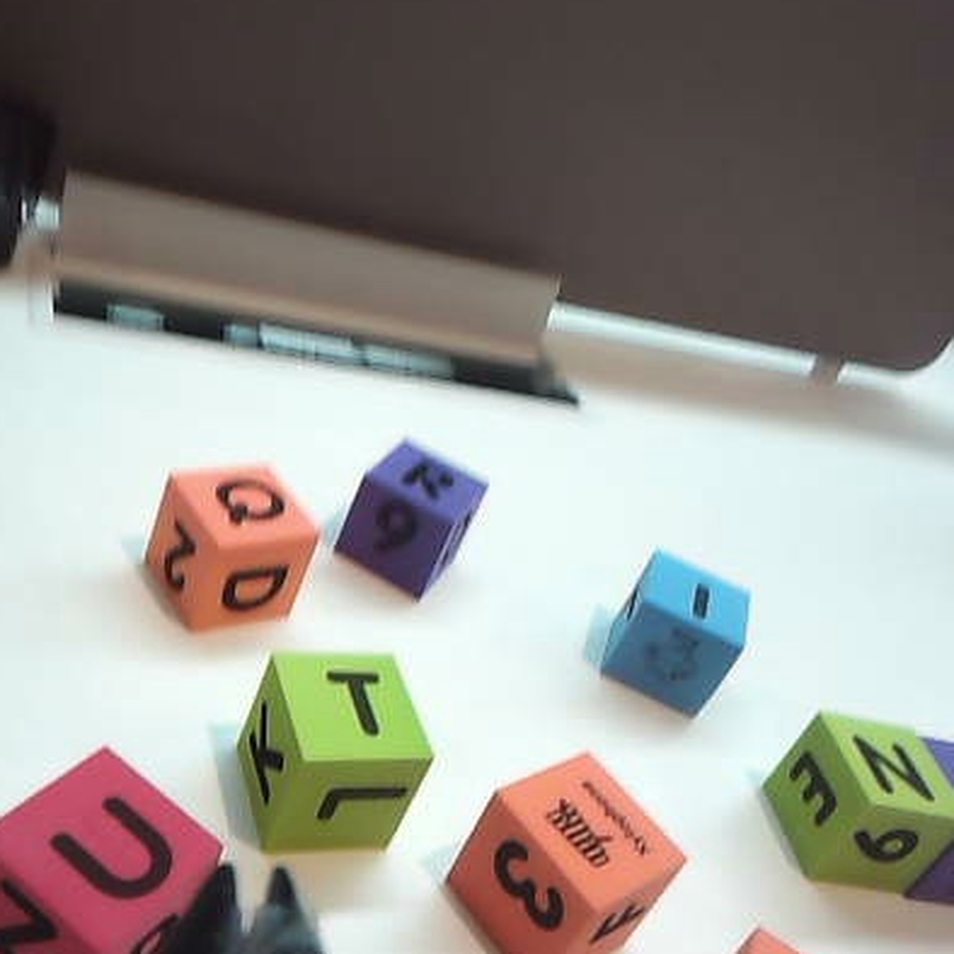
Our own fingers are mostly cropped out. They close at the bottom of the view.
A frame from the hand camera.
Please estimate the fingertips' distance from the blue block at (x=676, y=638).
Distance from the claw tips to the blue block at (x=676, y=638) is estimated at 45 centimeters.

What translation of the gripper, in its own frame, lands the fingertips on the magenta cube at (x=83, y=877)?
The TCP reaches the magenta cube at (x=83, y=877) after a tool-frame translation of 7 centimeters to the left, 16 centimeters down and 14 centimeters forward.

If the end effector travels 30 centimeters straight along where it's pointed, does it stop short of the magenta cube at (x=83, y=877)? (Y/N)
N.

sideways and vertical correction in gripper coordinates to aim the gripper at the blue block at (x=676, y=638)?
The sideways and vertical offset from the gripper's axis to the blue block at (x=676, y=638) is 16 centimeters to the right and 24 centimeters down.

